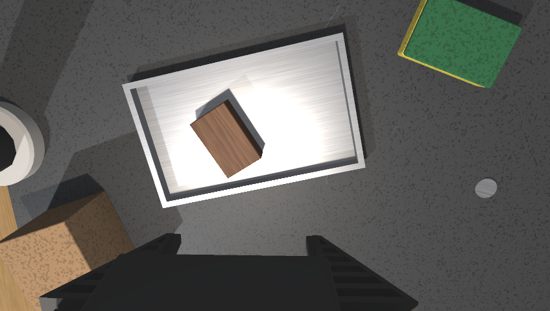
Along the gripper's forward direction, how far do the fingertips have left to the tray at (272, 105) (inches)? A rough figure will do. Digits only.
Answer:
10
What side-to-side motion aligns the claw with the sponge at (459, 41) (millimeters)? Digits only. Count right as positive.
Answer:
+180
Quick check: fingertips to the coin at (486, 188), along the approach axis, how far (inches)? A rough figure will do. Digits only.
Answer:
9
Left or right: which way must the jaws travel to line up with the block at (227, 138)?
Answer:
left
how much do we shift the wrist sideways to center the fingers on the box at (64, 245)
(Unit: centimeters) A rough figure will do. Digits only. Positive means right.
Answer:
-18
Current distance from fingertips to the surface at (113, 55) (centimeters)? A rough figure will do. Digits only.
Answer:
31
